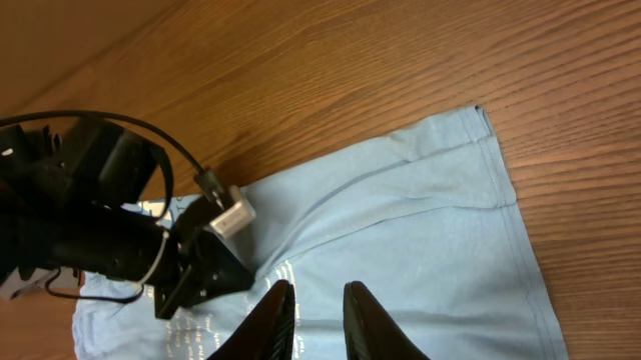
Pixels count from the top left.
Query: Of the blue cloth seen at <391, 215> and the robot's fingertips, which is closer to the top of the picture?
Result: The blue cloth seen at <391, 215>.
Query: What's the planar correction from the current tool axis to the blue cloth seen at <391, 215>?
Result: 7.4 cm to the right; 10.2 cm down.
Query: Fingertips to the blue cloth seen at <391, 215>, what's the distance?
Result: 25.2 cm.
